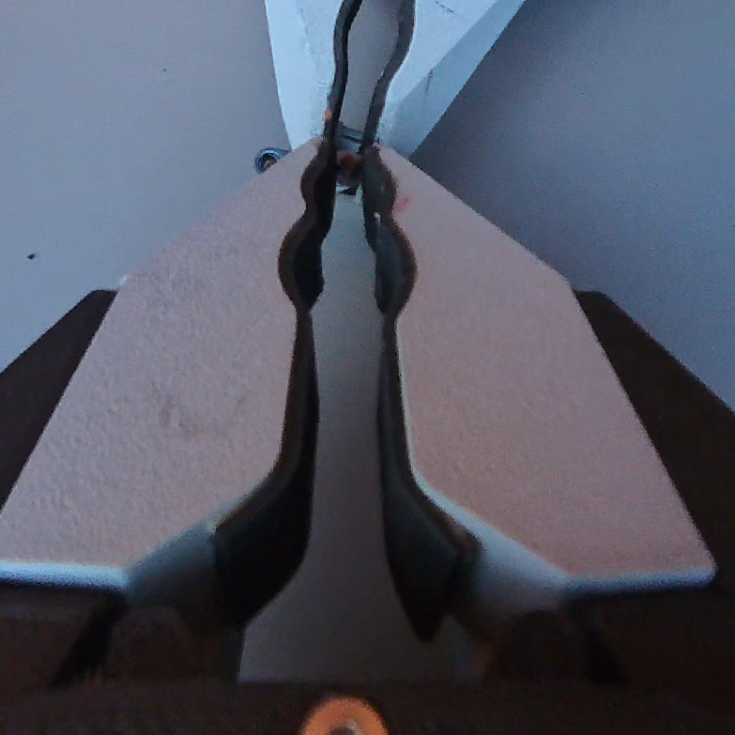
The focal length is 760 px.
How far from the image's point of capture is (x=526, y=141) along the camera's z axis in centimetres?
20.1

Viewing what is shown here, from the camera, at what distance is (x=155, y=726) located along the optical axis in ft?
0.18

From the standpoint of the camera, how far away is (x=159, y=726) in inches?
2.22

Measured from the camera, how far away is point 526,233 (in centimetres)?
19.3

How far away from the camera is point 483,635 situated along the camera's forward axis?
7.9 centimetres

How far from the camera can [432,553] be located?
0.250 feet

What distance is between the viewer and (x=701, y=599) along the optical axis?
0.225ft
